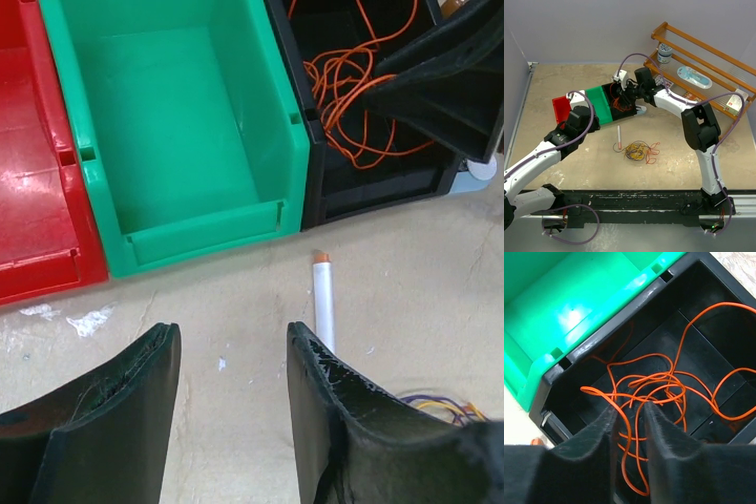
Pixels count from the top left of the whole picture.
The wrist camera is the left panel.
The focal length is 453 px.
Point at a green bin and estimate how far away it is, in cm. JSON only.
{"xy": [171, 126], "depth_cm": 31.3}
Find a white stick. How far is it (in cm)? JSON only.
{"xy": [323, 299], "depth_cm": 31.4}
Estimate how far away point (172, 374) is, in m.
0.135
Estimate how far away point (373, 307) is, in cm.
33.1
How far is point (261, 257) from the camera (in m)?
0.316
